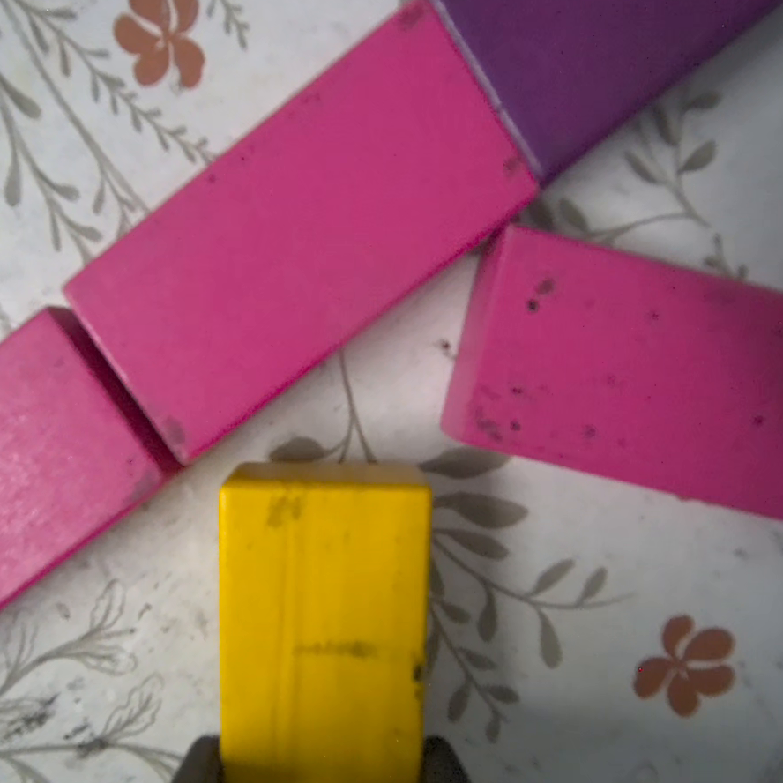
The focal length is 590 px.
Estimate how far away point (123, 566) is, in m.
0.10
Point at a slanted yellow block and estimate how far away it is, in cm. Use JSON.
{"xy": [322, 527], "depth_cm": 8.3}
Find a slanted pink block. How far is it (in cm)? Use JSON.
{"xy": [633, 369], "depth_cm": 8.2}
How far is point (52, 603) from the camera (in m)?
0.10
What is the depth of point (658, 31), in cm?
7.7
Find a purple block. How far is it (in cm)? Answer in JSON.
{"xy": [586, 10], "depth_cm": 7.7}
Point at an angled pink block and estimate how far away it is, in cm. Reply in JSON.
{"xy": [381, 175], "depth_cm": 7.9}
